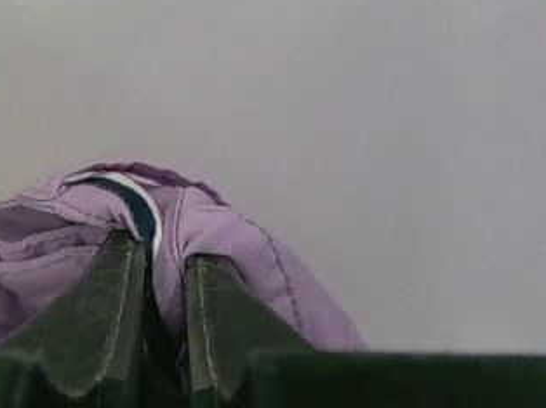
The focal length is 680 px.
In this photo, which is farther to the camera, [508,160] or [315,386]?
[508,160]

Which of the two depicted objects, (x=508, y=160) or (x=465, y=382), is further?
(x=508, y=160)

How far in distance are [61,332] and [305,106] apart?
1.140ft

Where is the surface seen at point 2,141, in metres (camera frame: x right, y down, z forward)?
(-0.201, -0.046, 0.483)

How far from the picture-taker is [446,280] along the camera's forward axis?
0.534m

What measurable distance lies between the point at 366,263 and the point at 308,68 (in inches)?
7.33

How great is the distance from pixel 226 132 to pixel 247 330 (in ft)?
1.181

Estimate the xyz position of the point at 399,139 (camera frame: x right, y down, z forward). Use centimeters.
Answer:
(7.6, -4.0, 43.2)

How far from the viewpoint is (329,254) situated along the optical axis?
0.527 metres

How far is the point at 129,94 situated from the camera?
1.411 ft

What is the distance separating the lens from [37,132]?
469 mm

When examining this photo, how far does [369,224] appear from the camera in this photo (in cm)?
49.6

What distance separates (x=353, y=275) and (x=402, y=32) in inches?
8.81

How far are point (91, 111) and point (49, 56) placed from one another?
0.049 meters

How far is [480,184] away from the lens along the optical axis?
45.4cm

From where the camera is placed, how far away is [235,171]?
0.469m

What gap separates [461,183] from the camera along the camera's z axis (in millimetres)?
456

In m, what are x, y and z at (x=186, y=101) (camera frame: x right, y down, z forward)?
(-0.055, -0.065, 0.425)

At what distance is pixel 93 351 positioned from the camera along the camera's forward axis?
3.06 inches

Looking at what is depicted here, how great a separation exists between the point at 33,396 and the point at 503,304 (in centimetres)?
54.4
